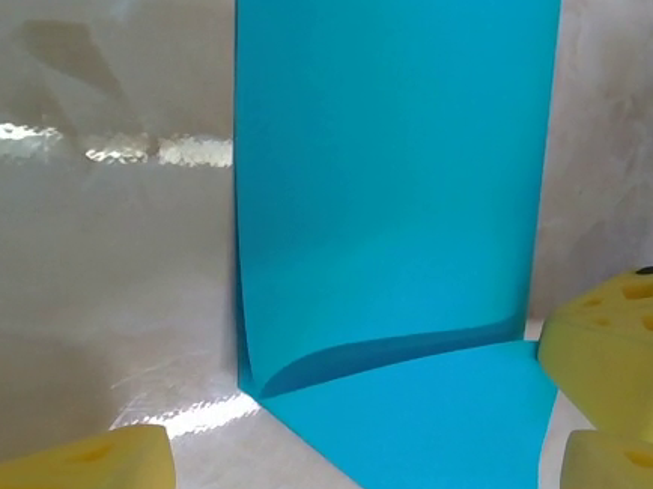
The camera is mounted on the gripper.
**Report fingertip-to-teal-blue paper at 397,17 range. Roughly is fine.**
It measures 3 inches.

